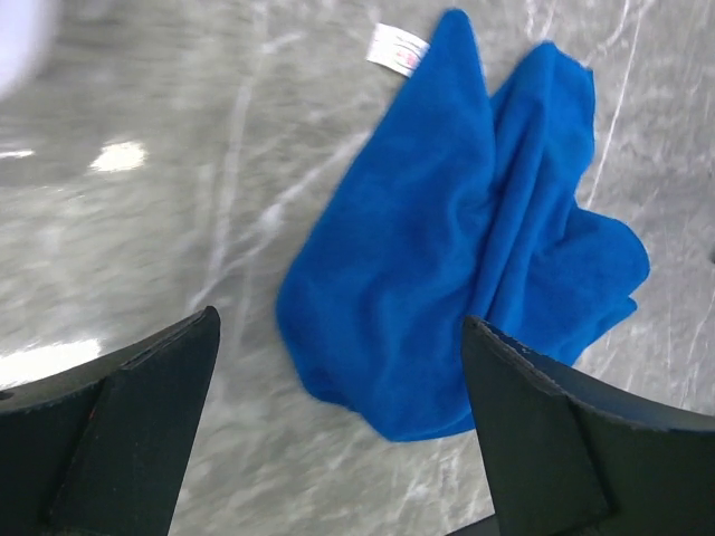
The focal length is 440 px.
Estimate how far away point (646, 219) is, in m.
0.40
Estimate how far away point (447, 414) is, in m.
0.28
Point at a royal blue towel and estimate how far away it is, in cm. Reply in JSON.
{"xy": [453, 220], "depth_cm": 28.5}
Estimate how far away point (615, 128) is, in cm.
37.0
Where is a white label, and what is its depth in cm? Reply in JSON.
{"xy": [396, 49], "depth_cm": 27.7}
